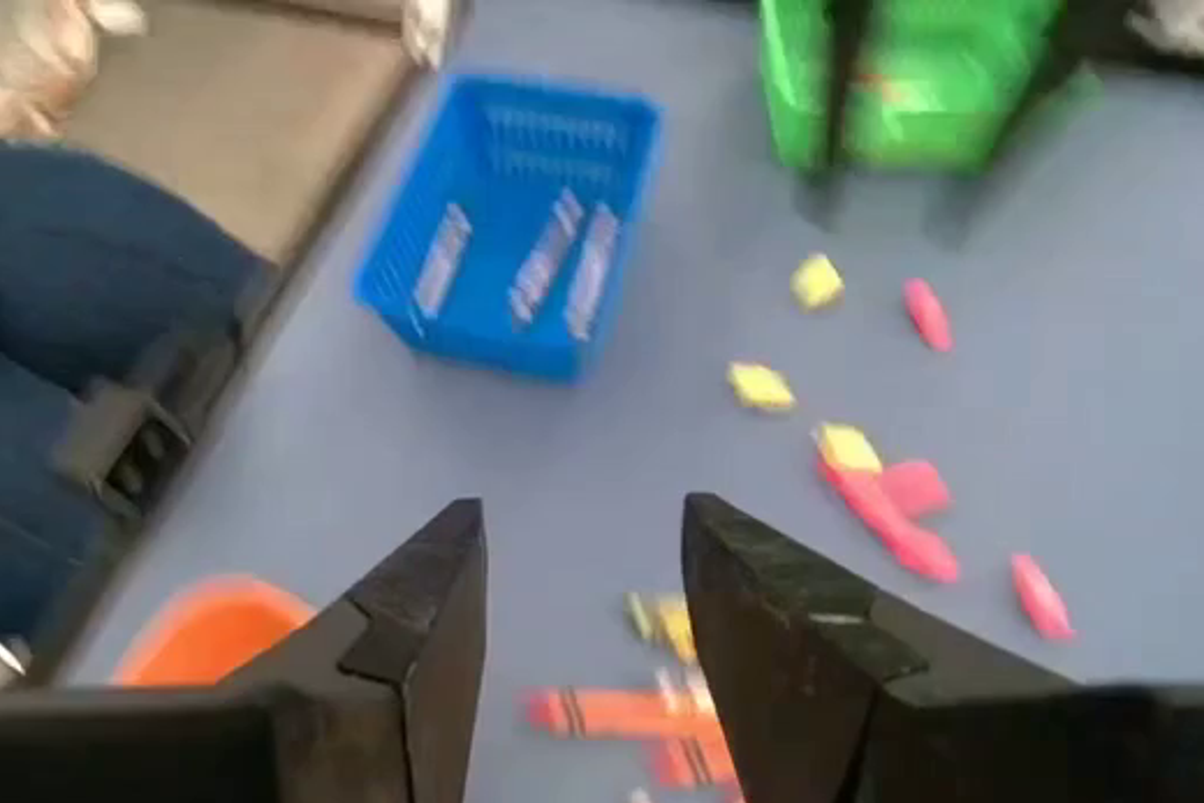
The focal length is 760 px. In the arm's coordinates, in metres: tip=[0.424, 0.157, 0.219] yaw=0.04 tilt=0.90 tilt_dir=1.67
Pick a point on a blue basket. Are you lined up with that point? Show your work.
Blue basket: at (529, 140)
Where the gripper would land if lowered vertically: (580, 743)
Gap right in the image ~ -0.016 m
Gap up in the image ~ 0.300 m
Image right, in the arm's axes = (cos(yaw), sin(yaw)) = (cos(0.04), sin(0.04)) = (0.999, 0.040)
Image up, in the arm's axes = (-sin(yaw), cos(yaw)) = (-0.040, 0.999)
Move = gap right * image right + gap up * image up = -0.016 * (0.999, 0.040) + 0.300 * (-0.040, 0.999) = (-0.028, 0.299) m
Target = tip + move = (0.424, 0.157) + (-0.028, 0.299) = (0.396, 0.456) m
Distance to move = sqrt((-0.028)**2 + 0.299**2) = 0.300 m
Lined up (within 0.02 m)? 0.300 >= 0.02, so no
